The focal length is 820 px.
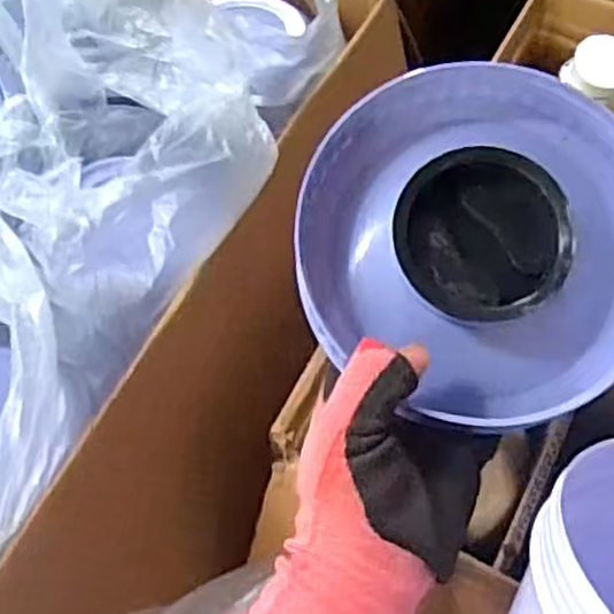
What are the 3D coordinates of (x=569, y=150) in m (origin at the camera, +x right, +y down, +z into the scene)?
(0.120, -0.071, 0.366)

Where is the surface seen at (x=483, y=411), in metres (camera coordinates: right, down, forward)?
(0.075, 0.044, 0.348)

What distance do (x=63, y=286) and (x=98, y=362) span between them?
4.7cm

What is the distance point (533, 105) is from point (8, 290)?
27.5 centimetres

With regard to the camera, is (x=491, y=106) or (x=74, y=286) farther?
(x=74, y=286)

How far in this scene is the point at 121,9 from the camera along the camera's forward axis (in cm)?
49.2

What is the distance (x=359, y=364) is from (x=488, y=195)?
0.322 ft

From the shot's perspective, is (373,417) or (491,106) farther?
(491,106)

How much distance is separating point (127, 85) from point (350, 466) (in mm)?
324

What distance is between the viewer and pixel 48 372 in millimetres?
410

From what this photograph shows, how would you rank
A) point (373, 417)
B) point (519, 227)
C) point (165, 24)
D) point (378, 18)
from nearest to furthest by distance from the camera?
point (373, 417) < point (519, 227) < point (165, 24) < point (378, 18)

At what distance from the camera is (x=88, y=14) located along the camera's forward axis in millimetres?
509

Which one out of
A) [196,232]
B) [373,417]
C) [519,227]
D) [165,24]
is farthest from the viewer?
[165,24]

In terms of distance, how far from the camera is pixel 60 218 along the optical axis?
0.40m

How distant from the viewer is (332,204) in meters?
0.37

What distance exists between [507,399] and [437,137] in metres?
0.12

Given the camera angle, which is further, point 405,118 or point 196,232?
point 196,232

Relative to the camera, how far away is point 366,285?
0.37m

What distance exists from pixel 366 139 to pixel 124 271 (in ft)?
0.47

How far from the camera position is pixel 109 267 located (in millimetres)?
423

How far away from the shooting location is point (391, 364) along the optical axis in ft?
1.03

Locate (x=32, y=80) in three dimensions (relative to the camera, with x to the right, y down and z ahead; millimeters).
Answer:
(-164, -136, 489)

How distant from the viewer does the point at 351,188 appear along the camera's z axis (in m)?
0.37
